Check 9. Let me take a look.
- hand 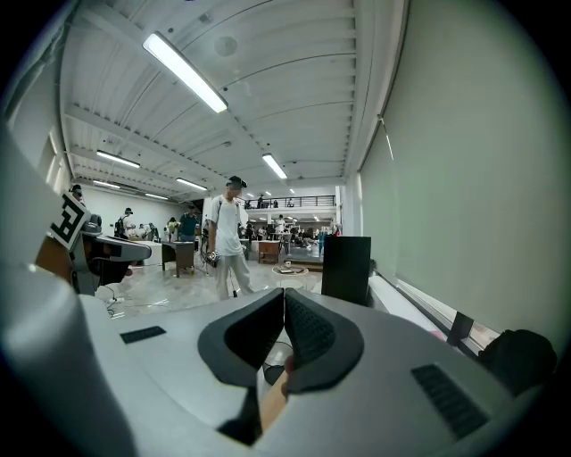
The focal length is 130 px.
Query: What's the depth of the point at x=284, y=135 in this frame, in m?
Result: 2.3
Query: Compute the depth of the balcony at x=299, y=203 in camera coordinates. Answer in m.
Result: 4.8
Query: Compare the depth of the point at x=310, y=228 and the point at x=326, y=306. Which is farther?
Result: point at x=310, y=228
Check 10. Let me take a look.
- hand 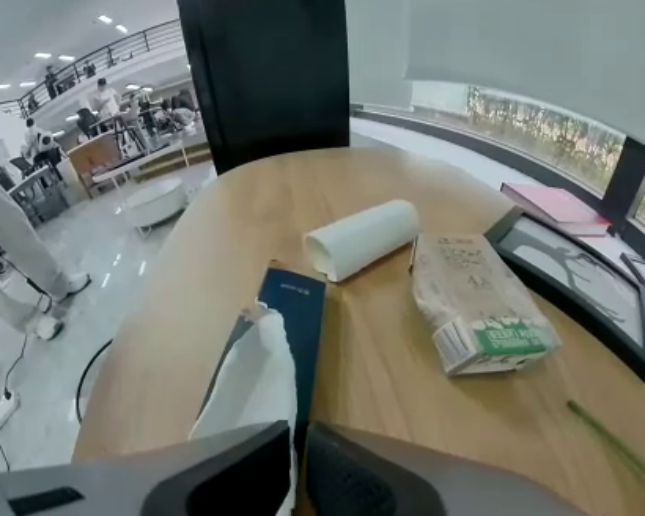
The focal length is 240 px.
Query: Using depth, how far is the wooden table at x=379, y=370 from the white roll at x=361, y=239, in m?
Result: 0.1
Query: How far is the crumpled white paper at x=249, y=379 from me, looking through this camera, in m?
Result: 0.1
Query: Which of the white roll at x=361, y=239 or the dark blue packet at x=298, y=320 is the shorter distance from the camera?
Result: dark blue packet
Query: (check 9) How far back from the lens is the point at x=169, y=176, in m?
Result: 3.6
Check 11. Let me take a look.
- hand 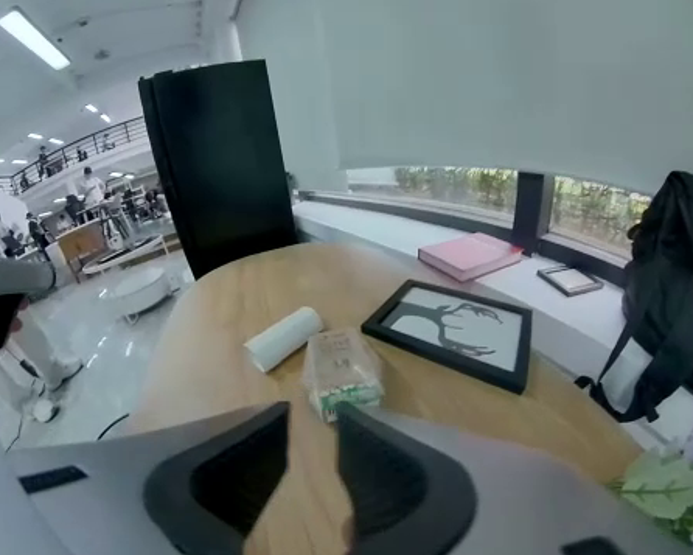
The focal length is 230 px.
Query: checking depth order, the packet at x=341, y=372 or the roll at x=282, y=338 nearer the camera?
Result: packet
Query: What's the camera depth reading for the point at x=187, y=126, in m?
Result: 0.5
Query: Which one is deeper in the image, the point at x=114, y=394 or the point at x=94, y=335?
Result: point at x=94, y=335
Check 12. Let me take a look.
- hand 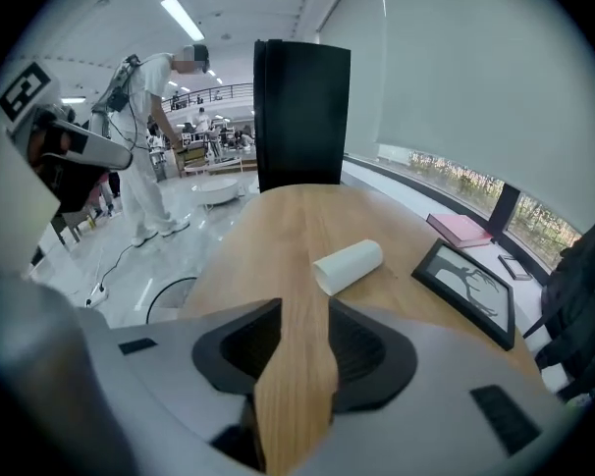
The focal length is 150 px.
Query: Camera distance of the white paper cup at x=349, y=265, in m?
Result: 0.2
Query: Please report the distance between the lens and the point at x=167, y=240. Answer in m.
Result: 1.0
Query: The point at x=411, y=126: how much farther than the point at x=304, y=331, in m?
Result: 0.4
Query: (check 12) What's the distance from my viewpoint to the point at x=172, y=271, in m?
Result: 0.8
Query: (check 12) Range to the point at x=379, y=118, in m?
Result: 0.7
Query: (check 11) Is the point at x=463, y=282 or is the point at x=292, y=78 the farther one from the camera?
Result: point at x=292, y=78
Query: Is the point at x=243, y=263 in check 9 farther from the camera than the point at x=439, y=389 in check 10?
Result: yes
